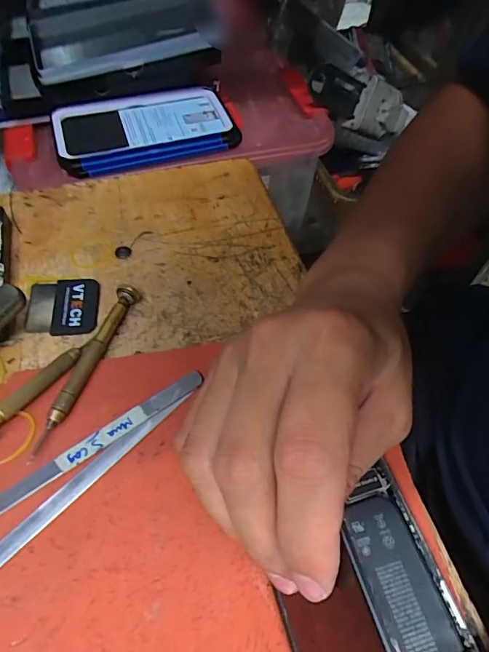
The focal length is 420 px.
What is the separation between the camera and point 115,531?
191 mm

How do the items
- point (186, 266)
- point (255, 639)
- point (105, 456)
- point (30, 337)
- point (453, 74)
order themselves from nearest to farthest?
point (255, 639) < point (105, 456) < point (30, 337) < point (186, 266) < point (453, 74)

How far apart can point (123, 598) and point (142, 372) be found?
0.345 ft

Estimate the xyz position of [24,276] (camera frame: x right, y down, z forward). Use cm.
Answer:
(-14.3, -3.2, 27.2)

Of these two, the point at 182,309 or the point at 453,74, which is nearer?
the point at 182,309

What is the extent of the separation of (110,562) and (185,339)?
121 mm

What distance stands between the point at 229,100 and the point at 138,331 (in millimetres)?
309

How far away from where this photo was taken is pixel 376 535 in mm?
189

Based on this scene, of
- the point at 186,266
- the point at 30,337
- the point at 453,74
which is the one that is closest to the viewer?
the point at 30,337

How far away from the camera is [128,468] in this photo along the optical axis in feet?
0.68

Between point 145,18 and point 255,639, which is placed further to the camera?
point 145,18

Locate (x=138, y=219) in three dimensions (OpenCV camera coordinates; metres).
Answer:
(-0.077, -0.078, 0.307)

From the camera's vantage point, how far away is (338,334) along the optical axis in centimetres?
14.3

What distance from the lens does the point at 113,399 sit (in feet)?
0.74

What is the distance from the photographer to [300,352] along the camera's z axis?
0.15 m

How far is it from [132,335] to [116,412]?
0.05 m

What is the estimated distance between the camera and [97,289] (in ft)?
0.88

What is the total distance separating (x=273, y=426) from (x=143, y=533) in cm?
9.7

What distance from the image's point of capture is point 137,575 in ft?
0.60

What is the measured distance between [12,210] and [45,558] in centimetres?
23.5

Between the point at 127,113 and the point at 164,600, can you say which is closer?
the point at 164,600

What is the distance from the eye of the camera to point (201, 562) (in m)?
0.19

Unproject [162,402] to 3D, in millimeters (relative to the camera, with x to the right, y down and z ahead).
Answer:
(-43, 40, 223)
